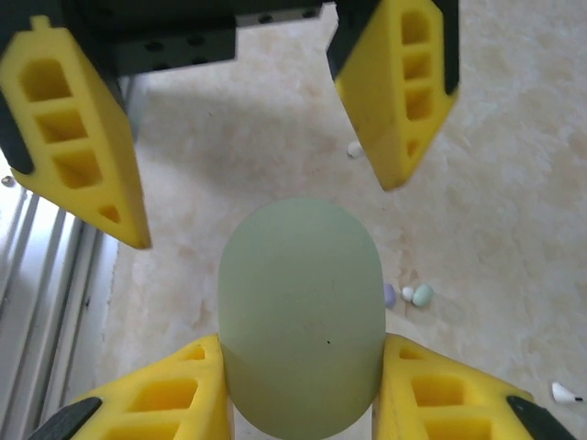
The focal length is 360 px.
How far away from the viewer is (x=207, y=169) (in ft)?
1.24

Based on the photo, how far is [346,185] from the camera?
0.38m

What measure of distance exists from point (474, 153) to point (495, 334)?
19.5 centimetres

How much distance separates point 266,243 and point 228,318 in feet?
0.06

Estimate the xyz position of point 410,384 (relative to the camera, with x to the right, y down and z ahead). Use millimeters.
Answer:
(22, 31, 69)

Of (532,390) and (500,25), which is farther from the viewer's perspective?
(500,25)

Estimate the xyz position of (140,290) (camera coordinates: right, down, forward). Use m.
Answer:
(-0.137, 0.060, 0.323)

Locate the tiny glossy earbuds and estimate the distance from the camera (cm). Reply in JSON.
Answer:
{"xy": [408, 293], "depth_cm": 32.3}

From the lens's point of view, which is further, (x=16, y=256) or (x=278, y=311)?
(x=16, y=256)

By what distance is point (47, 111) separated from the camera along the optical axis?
92 mm

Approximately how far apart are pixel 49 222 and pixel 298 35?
0.36 meters

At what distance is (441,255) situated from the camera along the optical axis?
347 millimetres

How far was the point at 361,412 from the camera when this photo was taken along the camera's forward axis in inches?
2.42

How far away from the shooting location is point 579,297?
334 mm

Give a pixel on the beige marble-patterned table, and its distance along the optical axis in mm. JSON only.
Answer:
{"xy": [514, 137], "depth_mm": 409}

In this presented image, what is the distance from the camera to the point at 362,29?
0.12 meters

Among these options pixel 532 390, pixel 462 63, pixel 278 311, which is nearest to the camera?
pixel 278 311

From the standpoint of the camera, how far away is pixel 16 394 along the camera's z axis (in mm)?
284
